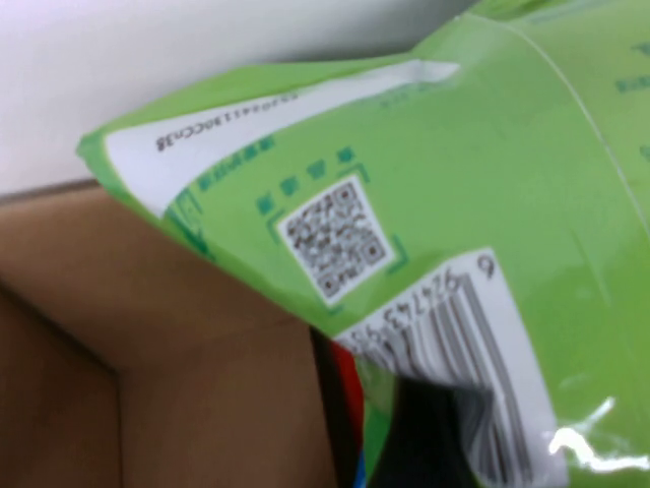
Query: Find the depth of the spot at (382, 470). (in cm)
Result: 7.6 cm
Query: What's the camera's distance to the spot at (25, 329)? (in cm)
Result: 20.7 cm
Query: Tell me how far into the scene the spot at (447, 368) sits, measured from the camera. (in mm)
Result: 92 mm
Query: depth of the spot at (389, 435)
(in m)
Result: 0.085 m
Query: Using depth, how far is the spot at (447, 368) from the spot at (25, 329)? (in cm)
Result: 16.5 cm
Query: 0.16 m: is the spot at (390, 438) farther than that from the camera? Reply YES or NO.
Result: NO
